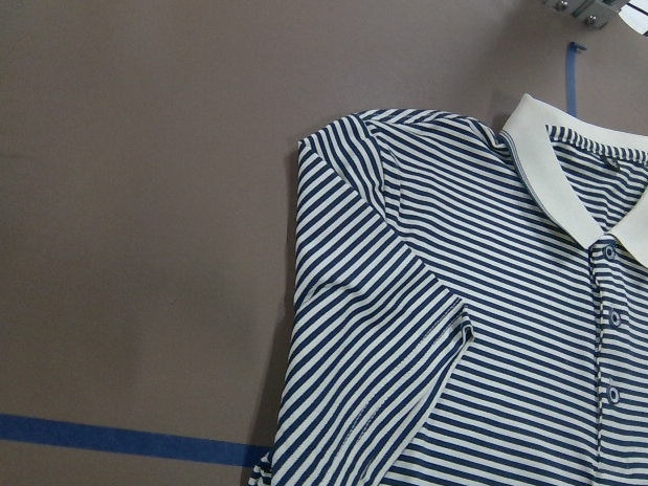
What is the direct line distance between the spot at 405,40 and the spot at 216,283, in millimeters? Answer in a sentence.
The distance from the spot at 405,40 to the spot at 216,283 is 225 millimeters.
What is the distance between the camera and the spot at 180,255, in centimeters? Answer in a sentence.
The z-distance from the camera to the spot at 180,255 is 24.8 centimeters.
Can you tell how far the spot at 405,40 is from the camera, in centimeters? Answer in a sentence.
The distance from the camera to the spot at 405,40 is 34.9 centimeters.
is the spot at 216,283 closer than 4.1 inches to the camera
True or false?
False
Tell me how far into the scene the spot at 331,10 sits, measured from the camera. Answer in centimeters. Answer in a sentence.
The camera is separated from the spot at 331,10 by 33.3 centimeters.
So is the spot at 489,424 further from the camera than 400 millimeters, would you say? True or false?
False
